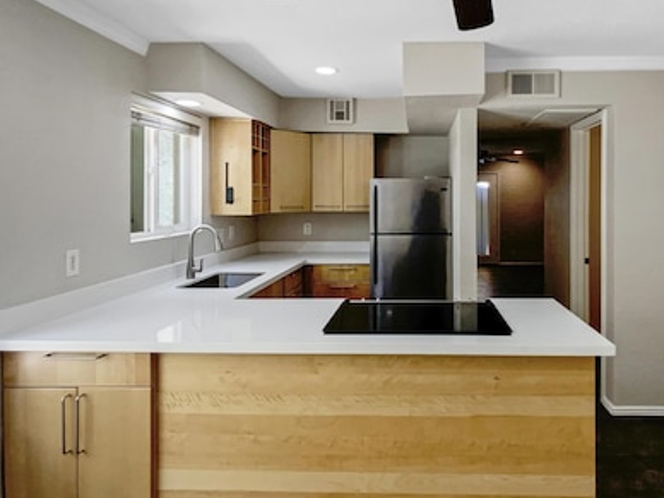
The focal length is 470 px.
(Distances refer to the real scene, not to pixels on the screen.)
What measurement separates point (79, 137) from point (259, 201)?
171 cm

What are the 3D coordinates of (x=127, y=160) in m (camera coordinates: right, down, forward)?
(-1.10, -0.51, 2.83)

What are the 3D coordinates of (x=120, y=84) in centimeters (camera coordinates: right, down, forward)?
(-111, -91, 273)

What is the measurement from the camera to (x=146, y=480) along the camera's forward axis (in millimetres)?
2031

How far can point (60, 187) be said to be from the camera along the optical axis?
2.36m

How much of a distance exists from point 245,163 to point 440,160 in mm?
1983

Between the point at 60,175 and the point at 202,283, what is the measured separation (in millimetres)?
1235

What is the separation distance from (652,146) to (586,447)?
208cm

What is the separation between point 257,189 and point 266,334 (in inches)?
90.2

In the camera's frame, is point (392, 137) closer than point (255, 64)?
No

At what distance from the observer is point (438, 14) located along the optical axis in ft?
7.16

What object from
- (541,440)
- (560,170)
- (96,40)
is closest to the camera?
(541,440)

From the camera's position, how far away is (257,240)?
4.84 meters

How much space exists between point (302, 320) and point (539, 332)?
0.99 metres

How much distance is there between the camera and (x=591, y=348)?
1.59m

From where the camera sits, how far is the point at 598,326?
3.58 metres

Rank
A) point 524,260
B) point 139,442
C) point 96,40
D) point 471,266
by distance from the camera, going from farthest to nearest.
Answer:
point 524,260 → point 471,266 → point 96,40 → point 139,442

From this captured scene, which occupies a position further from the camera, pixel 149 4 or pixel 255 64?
pixel 255 64

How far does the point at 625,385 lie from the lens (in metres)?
2.87

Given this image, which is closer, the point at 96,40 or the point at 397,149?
the point at 96,40

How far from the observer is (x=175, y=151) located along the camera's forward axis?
3643mm

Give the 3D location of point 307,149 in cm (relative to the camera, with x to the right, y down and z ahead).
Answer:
(-20, -96, 451)

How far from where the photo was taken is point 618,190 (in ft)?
9.10
